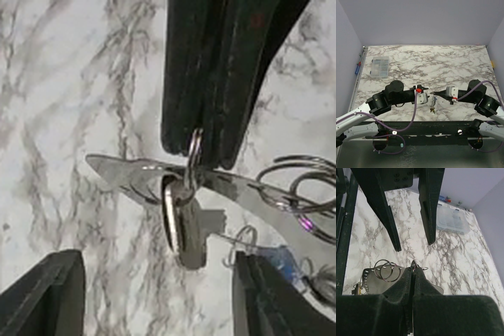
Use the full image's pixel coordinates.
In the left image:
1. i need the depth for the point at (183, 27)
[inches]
5.6 in
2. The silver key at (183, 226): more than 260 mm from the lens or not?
no
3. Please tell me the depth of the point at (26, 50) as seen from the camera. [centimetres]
67.7 cm
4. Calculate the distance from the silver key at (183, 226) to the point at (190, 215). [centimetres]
0.3 cm
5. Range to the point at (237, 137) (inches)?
6.1 in
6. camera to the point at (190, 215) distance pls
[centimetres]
16.8 cm
